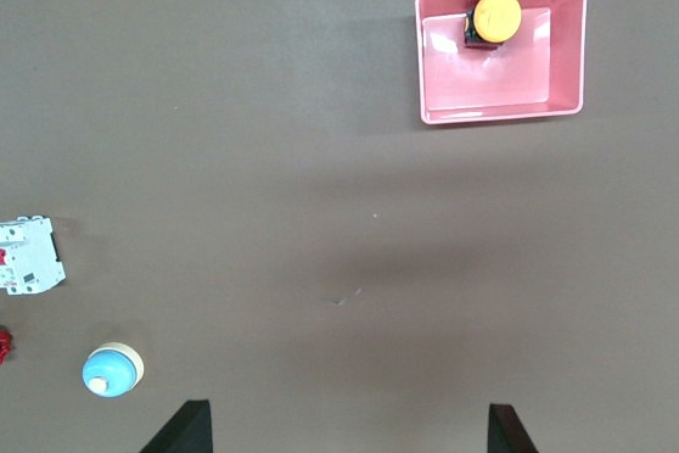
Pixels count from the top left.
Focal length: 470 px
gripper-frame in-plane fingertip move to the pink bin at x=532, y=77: Right: 16 cm and up: 19 cm.
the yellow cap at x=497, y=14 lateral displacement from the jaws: Right: 11 cm.
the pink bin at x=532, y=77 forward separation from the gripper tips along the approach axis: 34 cm.
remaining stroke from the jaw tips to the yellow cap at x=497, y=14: 25 cm.
